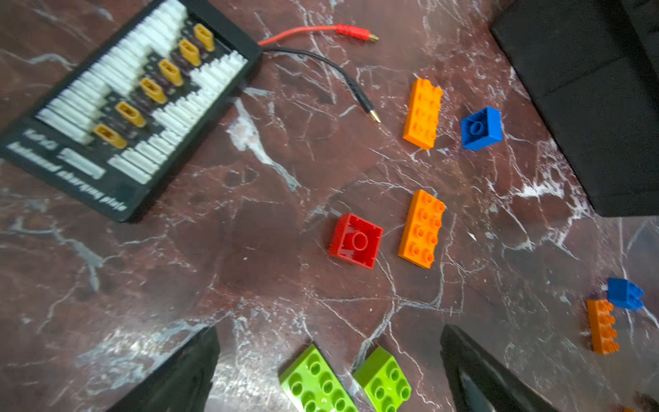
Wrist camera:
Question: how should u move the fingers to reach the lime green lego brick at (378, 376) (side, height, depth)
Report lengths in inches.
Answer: I'd say 1.5 in to the right, 3.8 in down and 1.5 in forward.

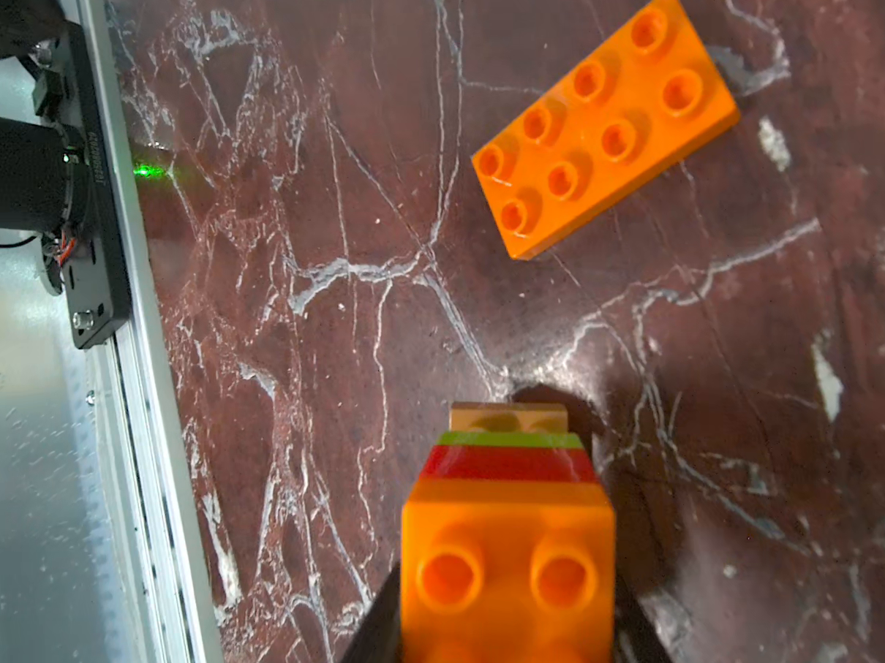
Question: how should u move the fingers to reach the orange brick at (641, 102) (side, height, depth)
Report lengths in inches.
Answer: I'd say 1.2 in to the right, 3.0 in up and 2.3 in forward.

